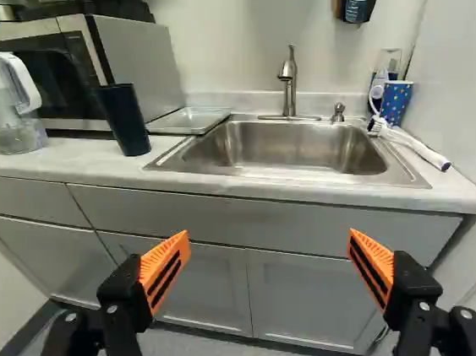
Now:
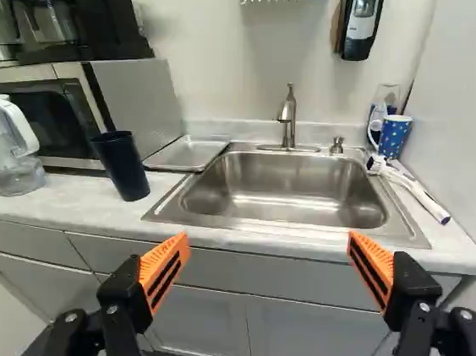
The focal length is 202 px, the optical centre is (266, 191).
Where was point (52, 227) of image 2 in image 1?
[54, 180]
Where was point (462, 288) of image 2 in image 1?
[463, 232]
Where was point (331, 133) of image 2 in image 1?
[332, 103]
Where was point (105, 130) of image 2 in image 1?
[106, 83]
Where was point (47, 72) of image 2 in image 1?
[50, 27]
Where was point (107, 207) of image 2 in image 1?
[109, 160]
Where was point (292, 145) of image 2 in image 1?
[293, 114]
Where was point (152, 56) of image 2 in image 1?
[153, 21]
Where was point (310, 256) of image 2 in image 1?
[312, 198]
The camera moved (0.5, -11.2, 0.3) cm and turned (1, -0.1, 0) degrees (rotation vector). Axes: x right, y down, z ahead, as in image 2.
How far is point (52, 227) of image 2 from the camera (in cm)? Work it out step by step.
Match in image 1: (54, 180)
Lens distortion: too large to triangulate
Estimated depth: about 50.0 cm
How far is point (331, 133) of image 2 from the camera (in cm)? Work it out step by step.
Match in image 1: (332, 103)
Lens distortion: small
With the camera's turn undone = (332, 103) rotated by (-1, 0.1, 0) degrees = (332, 107)
Shift in y = 107 - 133 = -26 px
Pixels from centre = 107 - 191 = -84 px
Depth = (focal length * move down - pixels from centre * move ahead) / shift = (202 * (-11.2) - (-84) * 0.3) / (-26) = (-2262.4 - (-25.2)) / (-26) = -2237.2 / (-26) = 86.0 cm
